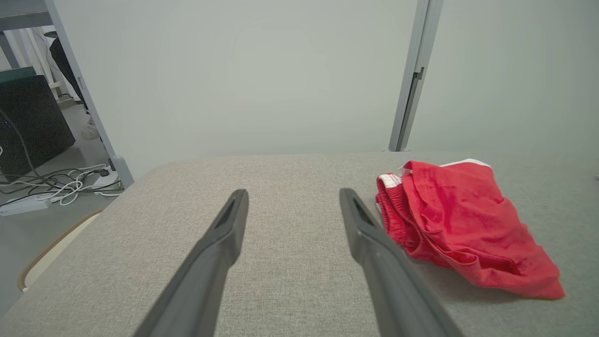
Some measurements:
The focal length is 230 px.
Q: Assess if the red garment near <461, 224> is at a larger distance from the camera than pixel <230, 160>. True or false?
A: false
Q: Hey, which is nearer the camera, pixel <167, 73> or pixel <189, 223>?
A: pixel <189, 223>
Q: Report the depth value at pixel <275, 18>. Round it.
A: about 60 centimeters
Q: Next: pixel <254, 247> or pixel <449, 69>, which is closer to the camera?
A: pixel <254, 247>
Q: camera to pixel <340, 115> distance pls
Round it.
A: about 74 centimeters
